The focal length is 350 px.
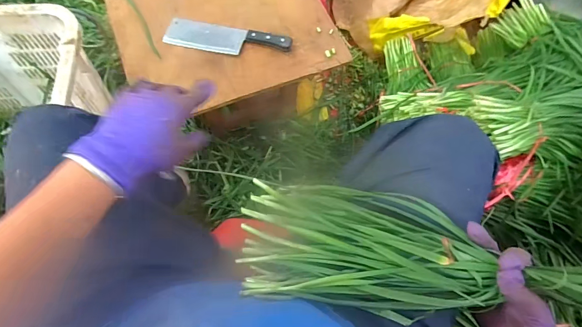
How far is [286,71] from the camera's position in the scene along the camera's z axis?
73.2 cm

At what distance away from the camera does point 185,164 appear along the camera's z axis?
841 millimetres

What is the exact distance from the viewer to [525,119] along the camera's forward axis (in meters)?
0.57

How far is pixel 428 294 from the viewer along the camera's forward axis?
1.165ft

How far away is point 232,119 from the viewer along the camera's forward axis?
95.2 cm

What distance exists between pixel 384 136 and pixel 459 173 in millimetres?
135

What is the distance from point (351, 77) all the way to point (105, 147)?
2.825 ft

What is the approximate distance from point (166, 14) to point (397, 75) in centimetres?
58.4

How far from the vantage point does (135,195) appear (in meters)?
0.41

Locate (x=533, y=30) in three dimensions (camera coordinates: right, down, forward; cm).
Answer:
(57.8, -31.6, 83.5)

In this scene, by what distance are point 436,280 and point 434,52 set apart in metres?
0.77

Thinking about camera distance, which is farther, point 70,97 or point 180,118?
point 70,97

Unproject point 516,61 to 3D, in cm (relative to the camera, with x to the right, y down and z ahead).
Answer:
(50.3, -22.7, 78.2)

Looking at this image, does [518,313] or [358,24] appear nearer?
[518,313]

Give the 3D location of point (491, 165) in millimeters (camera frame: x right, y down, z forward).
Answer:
(265, 3, 466)

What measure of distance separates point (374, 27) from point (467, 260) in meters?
0.78

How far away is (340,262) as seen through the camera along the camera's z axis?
1.210 ft

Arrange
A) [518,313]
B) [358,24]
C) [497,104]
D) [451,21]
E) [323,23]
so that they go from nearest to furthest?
[518,313]
[497,104]
[323,23]
[451,21]
[358,24]

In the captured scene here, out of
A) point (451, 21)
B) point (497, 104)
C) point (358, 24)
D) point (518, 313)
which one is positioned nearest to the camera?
point (518, 313)

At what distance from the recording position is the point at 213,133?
899 millimetres

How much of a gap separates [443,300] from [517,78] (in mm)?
551

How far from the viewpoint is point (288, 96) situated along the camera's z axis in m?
0.98

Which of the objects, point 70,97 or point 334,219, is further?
point 70,97
